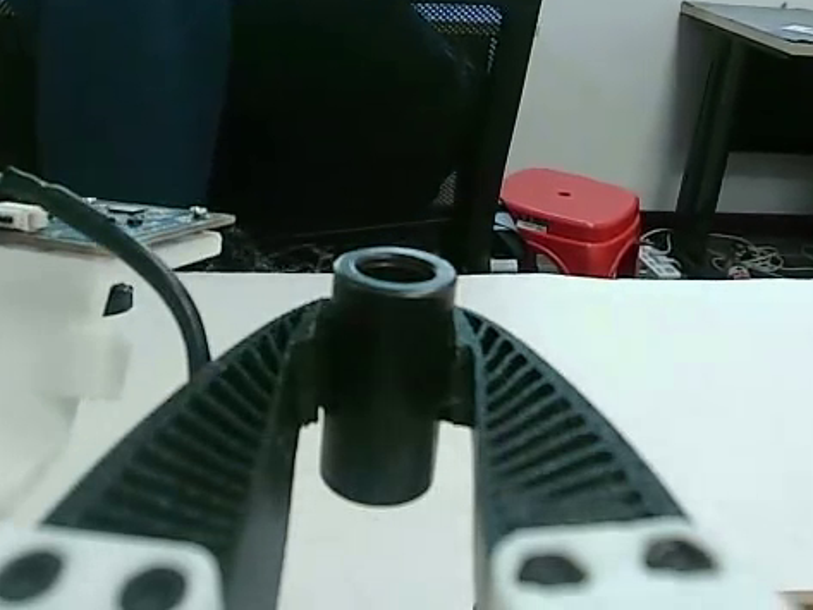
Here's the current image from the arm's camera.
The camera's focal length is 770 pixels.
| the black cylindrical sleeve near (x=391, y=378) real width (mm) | 22 |
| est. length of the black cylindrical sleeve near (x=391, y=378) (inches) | 1.8 |
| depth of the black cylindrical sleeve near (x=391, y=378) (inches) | 5.1 |
